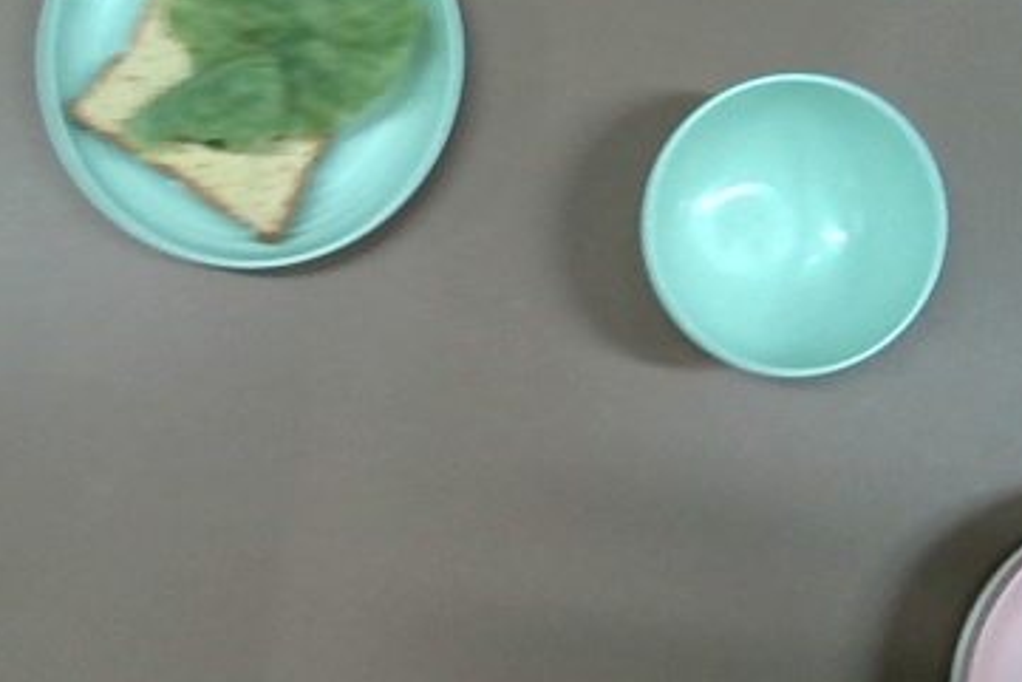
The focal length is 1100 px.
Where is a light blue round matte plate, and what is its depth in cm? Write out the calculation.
Position in the image: (380, 157)
Edges: (35, 58), (462, 58)
Size in pixels = 462 − 35 = 427 px
Actual size ≈ 20.4 cm
Depth = focal length × actual size / size in pixels = 1100 × 20.4 / 427 = 52.6 cm
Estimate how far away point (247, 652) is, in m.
0.547
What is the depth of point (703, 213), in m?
0.525
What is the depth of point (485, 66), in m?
0.539
